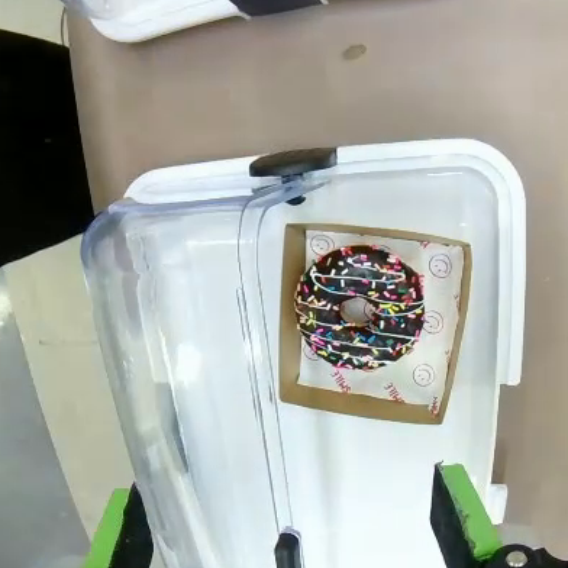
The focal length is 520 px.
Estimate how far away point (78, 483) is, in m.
1.952
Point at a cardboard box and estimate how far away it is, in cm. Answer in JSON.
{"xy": [345, 403], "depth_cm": 40.7}
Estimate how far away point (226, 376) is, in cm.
45.6
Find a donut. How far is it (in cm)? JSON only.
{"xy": [368, 273], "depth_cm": 35.0}
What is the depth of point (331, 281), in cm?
35.8
